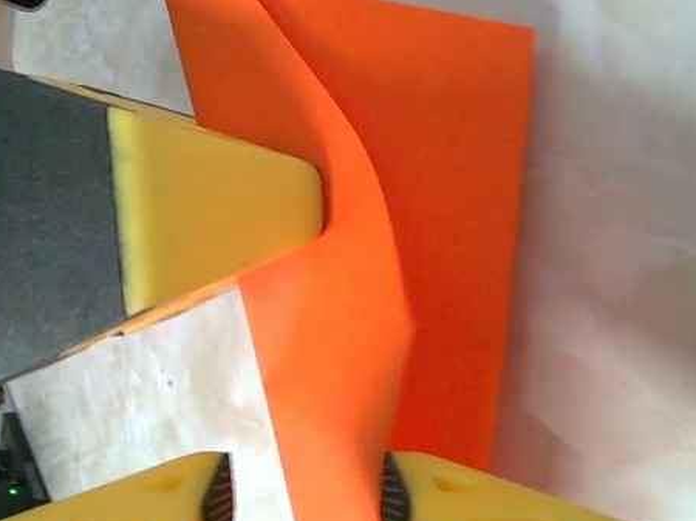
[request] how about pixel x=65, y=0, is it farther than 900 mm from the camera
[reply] no
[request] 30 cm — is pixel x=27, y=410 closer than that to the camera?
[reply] no
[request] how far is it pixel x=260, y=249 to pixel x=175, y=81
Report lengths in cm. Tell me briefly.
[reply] The distance from pixel x=260, y=249 to pixel x=175, y=81 is 19.5 cm.
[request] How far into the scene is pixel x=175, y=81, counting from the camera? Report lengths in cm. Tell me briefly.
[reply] The estimated depth of pixel x=175, y=81 from the camera is 27.6 cm.
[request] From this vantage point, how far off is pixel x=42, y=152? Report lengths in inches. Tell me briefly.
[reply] Pixel x=42, y=152 lies at roughly 3.9 in from the camera.
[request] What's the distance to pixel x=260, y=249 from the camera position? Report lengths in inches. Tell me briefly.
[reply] Looking through the camera, pixel x=260, y=249 is about 4.4 in away.
